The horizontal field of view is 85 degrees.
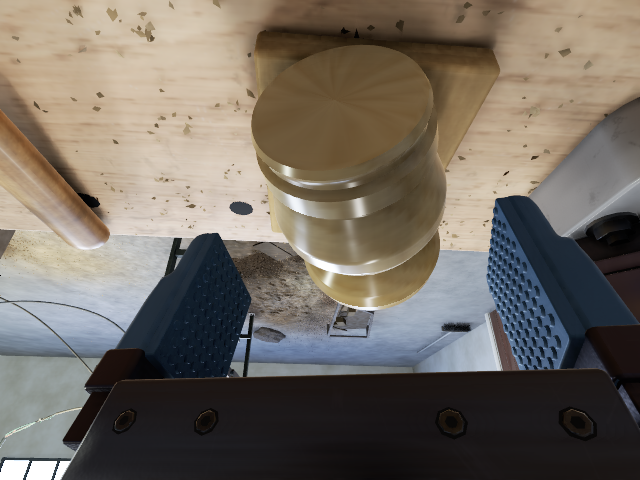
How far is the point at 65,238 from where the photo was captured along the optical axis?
0.270 m

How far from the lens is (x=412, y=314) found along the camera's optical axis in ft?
10.655

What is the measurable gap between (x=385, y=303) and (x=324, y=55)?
4.75 inches

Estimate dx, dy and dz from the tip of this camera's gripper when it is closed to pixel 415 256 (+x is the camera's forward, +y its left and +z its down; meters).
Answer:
(0.049, -0.037, 0.002)

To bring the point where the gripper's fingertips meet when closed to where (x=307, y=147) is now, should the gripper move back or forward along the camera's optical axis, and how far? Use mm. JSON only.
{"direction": "back", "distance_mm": 19}

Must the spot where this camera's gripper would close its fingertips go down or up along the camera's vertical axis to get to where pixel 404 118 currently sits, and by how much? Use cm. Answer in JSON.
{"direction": "up", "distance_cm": 4.4}

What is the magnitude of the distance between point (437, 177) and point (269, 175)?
66 millimetres

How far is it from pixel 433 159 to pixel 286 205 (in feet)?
0.181

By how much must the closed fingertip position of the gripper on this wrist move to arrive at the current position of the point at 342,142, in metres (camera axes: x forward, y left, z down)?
(-0.021, 0.006, -0.037)

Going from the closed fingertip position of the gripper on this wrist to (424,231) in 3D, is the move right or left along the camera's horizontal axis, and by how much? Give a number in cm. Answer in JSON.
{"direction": "right", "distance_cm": 2.9}

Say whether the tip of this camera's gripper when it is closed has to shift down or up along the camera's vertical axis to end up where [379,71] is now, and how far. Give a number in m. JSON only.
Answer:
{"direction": "up", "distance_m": 0.065}

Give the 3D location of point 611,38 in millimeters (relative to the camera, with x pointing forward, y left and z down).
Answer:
(158, -132, -91)

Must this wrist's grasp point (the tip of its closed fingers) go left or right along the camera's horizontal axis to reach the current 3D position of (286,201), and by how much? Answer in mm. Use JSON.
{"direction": "left", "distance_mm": 25}

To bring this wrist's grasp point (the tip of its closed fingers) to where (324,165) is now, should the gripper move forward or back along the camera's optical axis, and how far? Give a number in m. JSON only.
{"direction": "back", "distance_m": 0.024}

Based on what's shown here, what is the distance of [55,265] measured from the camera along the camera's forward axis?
2444 millimetres

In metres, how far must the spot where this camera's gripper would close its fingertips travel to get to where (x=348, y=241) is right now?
0.006

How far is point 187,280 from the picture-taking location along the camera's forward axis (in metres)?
0.110

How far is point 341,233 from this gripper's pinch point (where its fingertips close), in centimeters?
1.0

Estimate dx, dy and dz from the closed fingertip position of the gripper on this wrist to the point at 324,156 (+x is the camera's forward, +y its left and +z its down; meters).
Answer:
(-0.022, 0.011, -0.032)

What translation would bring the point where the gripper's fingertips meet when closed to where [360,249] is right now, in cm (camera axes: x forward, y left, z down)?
(0.5, -0.3, -0.2)
